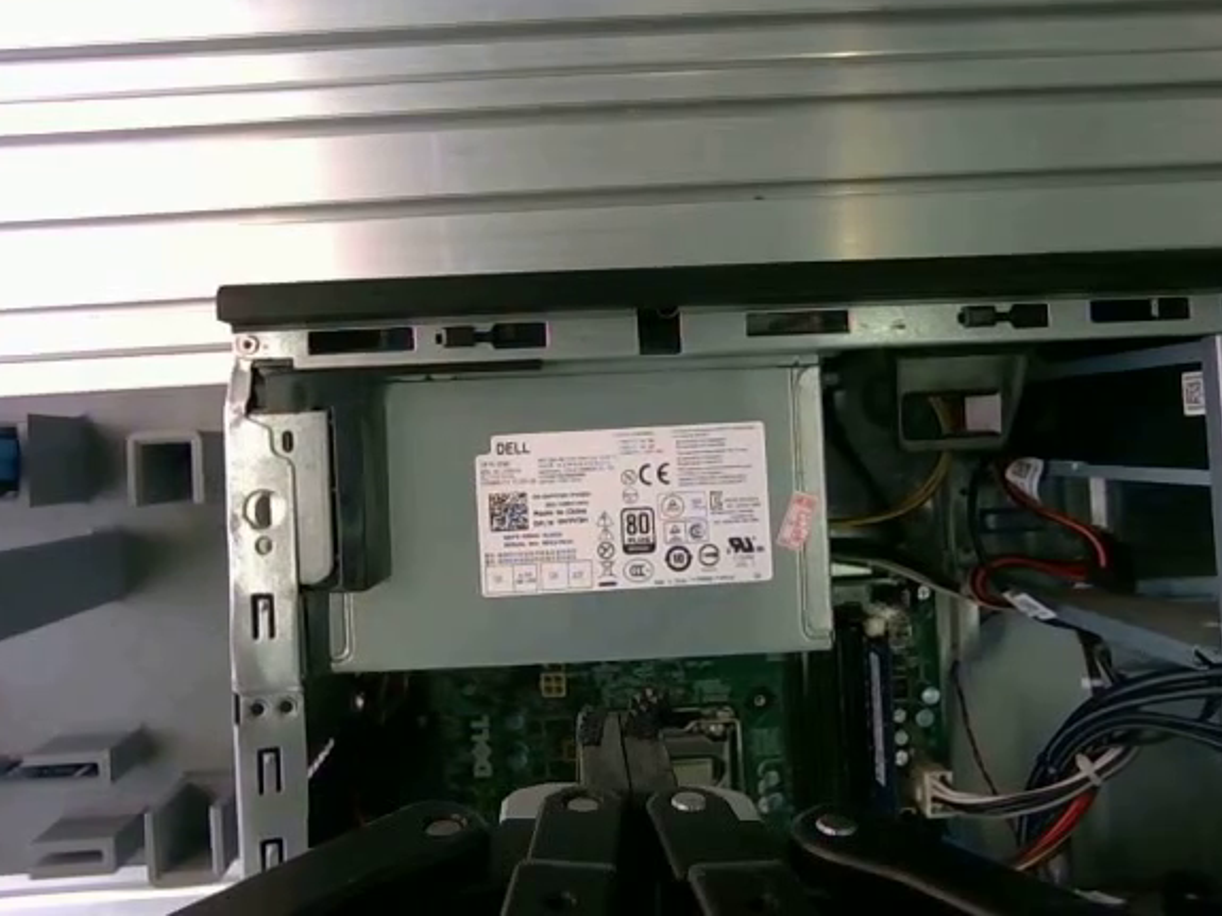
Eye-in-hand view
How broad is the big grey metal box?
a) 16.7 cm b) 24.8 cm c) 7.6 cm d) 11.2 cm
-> c
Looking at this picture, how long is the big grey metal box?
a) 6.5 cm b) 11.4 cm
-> b
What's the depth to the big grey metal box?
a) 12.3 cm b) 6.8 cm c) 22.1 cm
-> c
